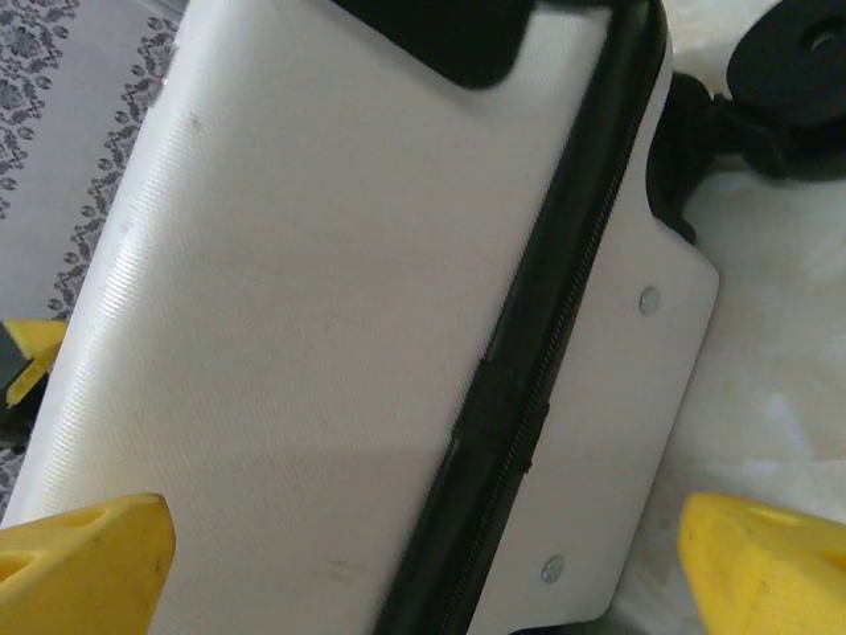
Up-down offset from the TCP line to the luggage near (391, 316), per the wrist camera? Up by 1.5 cm.
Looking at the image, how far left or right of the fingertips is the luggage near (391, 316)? Left by 0.8 cm.
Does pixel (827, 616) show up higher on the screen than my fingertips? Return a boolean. False.
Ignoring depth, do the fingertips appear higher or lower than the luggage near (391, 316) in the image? Lower.
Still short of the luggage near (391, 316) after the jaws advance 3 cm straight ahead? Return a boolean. True
